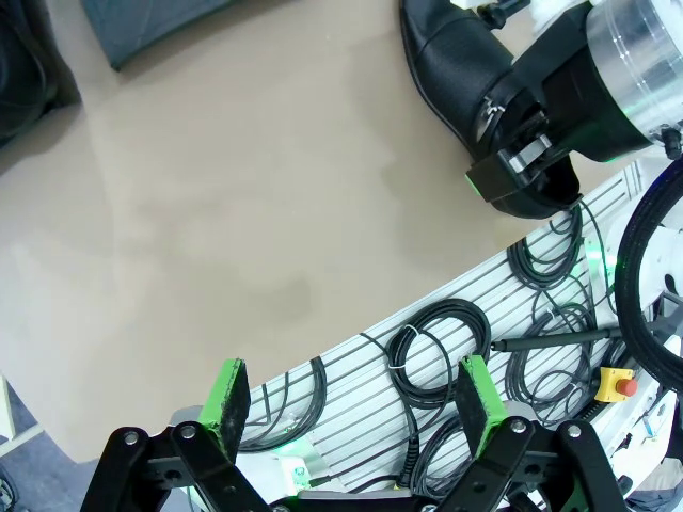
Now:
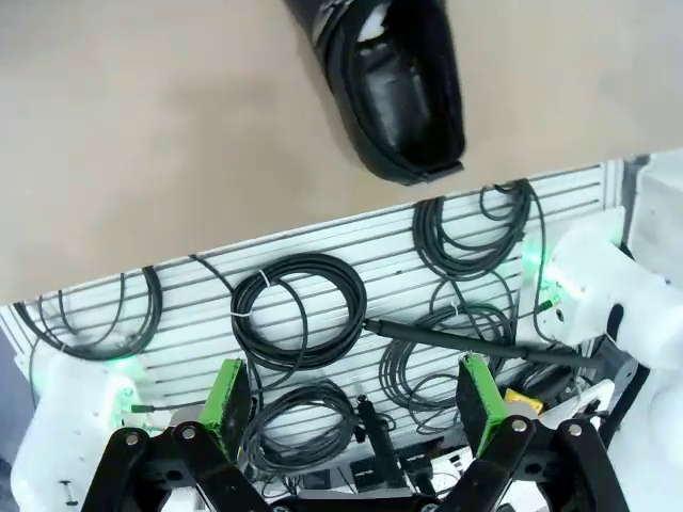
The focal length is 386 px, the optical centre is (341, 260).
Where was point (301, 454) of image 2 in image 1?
[454, 482]
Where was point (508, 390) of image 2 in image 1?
[601, 369]
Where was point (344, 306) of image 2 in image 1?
[472, 337]
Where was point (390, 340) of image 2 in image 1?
[509, 355]
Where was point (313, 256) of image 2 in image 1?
[444, 302]
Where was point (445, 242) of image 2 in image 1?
[533, 262]
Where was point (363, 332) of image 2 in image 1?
[491, 353]
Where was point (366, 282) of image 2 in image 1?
[485, 311]
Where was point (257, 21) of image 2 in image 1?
[414, 126]
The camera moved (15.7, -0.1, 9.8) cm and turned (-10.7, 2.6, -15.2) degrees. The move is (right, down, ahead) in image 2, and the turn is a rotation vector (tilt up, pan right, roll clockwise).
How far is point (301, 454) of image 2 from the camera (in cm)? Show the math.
Match in image 1: (454, 482)
Lens distortion: too large to triangulate
Depth by eye ≈ 63.2 cm
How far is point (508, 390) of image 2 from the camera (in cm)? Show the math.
Match in image 1: (601, 369)
Lens distortion: too large to triangulate
Depth by eye ≈ 64.5 cm
